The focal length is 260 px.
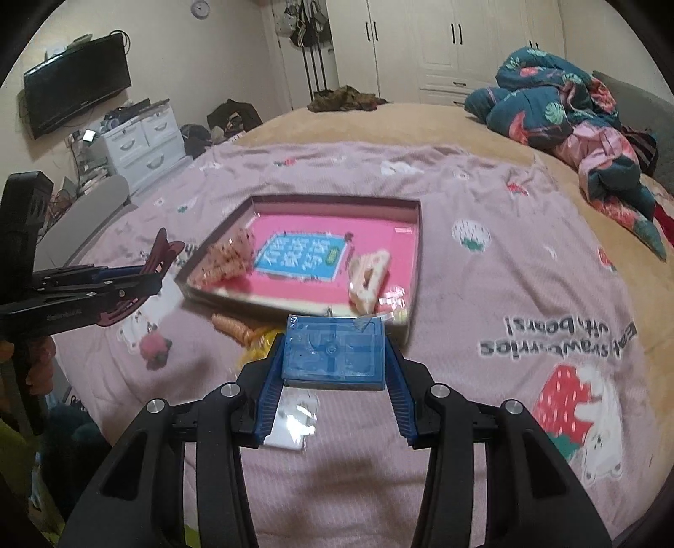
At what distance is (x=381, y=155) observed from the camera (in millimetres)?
564

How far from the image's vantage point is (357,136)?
774 mm

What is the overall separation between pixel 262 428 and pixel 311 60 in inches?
139.99

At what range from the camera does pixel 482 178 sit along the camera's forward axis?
0.458 metres

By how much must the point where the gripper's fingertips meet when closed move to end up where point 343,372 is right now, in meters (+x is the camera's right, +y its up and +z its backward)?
(0.002, -0.001, 0.031)

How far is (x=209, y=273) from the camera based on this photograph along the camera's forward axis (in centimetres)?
33.3

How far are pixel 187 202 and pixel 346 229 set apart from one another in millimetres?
425

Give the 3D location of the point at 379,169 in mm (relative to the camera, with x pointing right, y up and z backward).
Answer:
(96, 230, -514)

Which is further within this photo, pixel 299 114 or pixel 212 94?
pixel 212 94

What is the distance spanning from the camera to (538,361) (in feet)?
0.636

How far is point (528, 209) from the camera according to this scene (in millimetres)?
364

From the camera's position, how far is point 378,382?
0.308 ft

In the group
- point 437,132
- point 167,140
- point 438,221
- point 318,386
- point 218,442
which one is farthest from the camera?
point 167,140

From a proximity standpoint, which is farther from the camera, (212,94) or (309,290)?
(212,94)

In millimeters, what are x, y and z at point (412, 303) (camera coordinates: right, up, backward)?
(75, -26, -242)

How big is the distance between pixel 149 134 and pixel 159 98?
0.631m

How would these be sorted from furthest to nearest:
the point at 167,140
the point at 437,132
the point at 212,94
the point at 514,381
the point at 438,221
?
1. the point at 212,94
2. the point at 167,140
3. the point at 437,132
4. the point at 438,221
5. the point at 514,381

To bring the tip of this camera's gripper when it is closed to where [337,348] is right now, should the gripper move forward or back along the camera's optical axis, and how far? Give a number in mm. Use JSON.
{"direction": "back", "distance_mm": 26}

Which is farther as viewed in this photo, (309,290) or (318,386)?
(309,290)

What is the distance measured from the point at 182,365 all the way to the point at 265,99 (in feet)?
10.788

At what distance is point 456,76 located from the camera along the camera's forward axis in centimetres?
166.6

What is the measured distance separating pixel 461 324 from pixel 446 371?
2.28 inches

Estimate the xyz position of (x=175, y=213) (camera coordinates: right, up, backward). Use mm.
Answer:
(-375, 150, -513)

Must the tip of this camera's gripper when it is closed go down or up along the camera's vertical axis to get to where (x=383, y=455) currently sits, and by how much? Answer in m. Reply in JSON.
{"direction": "down", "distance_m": 0.106}

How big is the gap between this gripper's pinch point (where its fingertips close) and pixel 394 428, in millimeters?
116

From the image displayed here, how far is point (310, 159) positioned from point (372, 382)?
63.0 centimetres

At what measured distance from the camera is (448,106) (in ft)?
4.054
